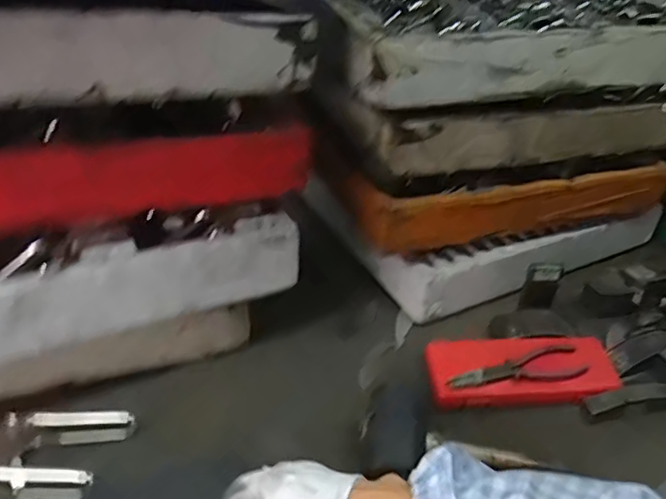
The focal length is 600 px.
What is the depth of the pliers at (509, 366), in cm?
78.0
